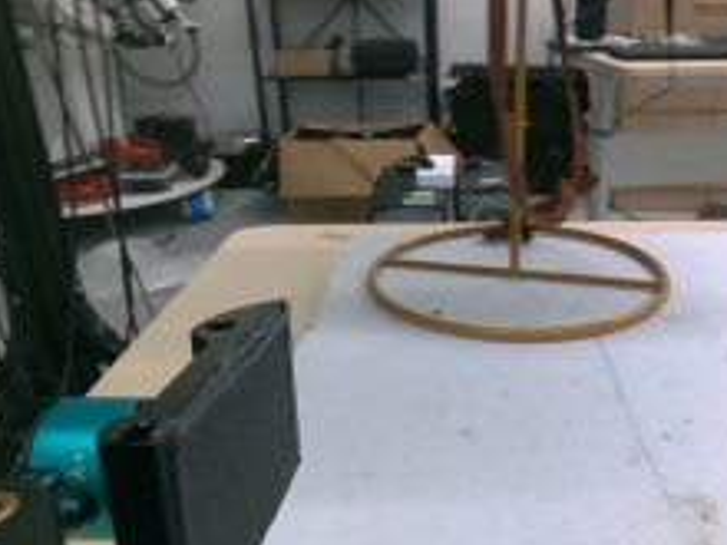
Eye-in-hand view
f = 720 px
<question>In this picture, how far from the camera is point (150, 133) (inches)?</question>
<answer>Roughly 117.9 inches</answer>
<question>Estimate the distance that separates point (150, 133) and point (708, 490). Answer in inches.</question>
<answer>Roughly 118.0 inches</answer>
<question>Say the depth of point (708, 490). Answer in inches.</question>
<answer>Roughly 8.3 inches</answer>
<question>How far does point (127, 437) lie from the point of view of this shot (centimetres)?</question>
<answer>Roughly 7.5 centimetres</answer>
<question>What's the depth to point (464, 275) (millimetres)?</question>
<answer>Roughly 392 millimetres</answer>
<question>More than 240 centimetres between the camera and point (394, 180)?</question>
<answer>No</answer>
